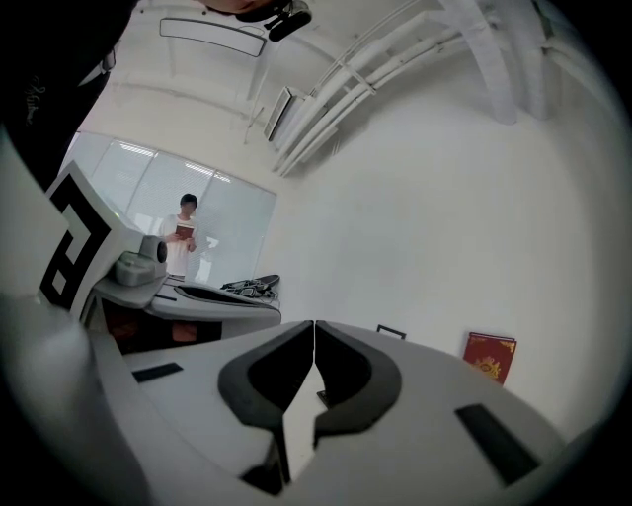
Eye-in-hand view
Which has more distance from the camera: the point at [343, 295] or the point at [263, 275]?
point at [263, 275]
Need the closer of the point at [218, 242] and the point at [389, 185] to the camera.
point at [389, 185]
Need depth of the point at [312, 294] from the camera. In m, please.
1.28
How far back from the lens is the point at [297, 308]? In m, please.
1.41
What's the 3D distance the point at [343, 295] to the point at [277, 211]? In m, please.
2.05
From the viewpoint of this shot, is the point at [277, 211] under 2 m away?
No.
